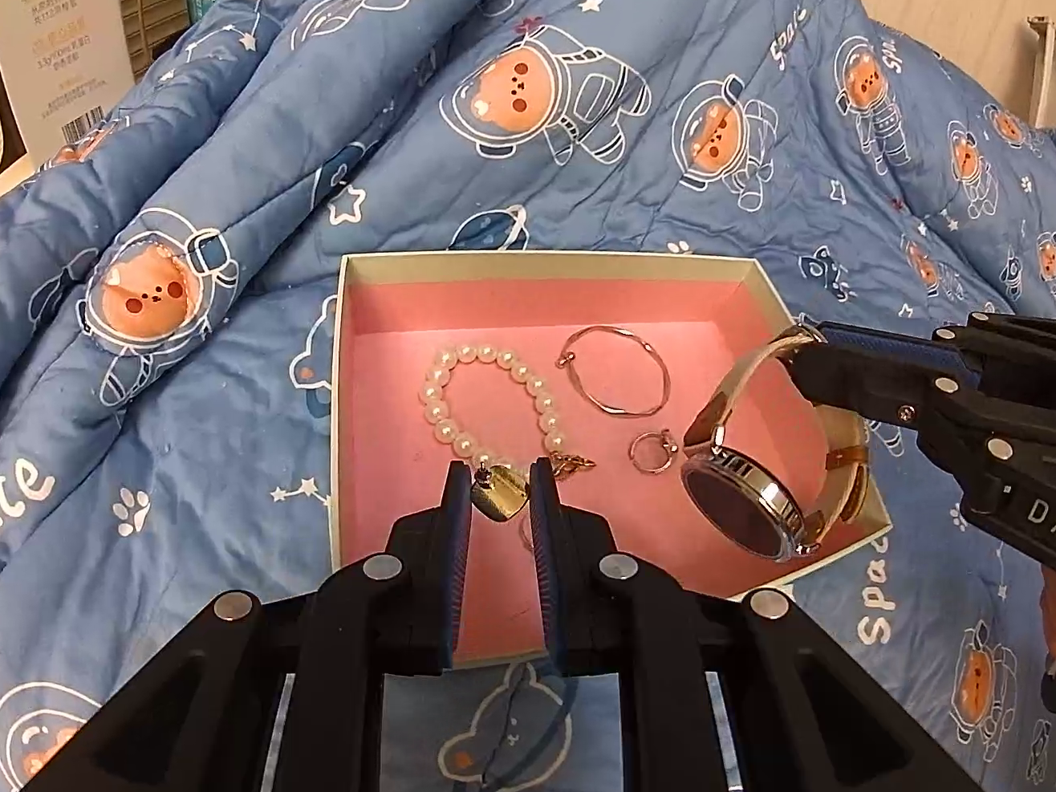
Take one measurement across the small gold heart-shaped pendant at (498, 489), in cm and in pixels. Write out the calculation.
Actual size ≈ 1.4 cm
Edge pixels: (485, 516), (510, 467)
Apparent size = sqrt((510 - 485)^2 + (516 - 467)^2) = 55 px
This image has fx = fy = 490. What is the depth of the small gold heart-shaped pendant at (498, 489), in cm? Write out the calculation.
Depth = focal length * actual size / apparent size = 490 * 1.4 / 55 = 12.5 cm
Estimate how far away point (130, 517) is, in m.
0.139
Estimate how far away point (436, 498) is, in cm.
17.8
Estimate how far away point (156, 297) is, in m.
0.165
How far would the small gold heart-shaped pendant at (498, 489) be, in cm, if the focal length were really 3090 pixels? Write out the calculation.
Depth = focal length * actual size / apparent size = 3090 * 1.4 / 55 = 78.7 cm
